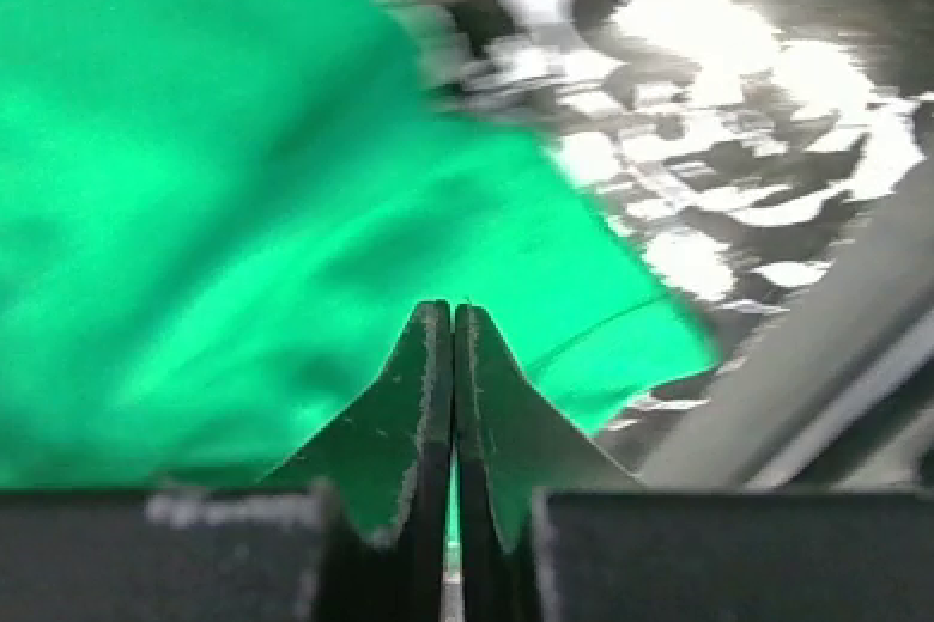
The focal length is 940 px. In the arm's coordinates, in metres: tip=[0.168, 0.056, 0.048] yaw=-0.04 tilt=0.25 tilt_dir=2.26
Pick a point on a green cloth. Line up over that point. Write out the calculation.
Green cloth: at (80, 185)
Where the gripper would land: (494, 165)
Gap right in the picture ~ -0.089 m
Gap up in the picture ~ -0.013 m
Picture right, in the arm's axes = (cos(yaw), sin(yaw)) = (cos(-0.04), sin(-0.04)) = (0.999, -0.040)
Picture up, in the arm's axes = (-sin(yaw), cos(yaw)) = (0.040, 0.999)
Move = gap right * picture right + gap up * picture up = -0.089 * (0.999, -0.040) + (-0.013) * (0.040, 0.999) = (-0.089, -0.009) m
New position = tip + move = (0.168, 0.056) + (-0.089, -0.009) = (0.079, 0.047) m
Distance to move = sqrt((-0.089)**2 + (-0.009)**2) = 0.089 m
Already lined up (within 0.02 m)? 0.089 >= 0.02, so no
